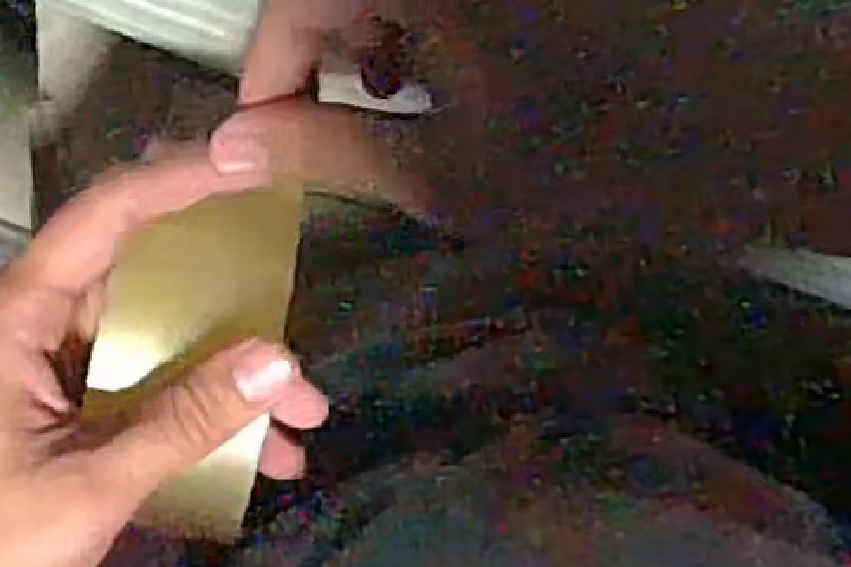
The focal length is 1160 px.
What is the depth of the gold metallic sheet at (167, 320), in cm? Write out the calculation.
Edges: (236, 191), (169, 536)
Actual size ≈ 9.2 cm
Apparent size = √((236 − 169)² + (536 − 191)²) = 351 px
Depth = focal length × actual size / apparent size = 1160 × 9.2 / 351 = 30.4 cm
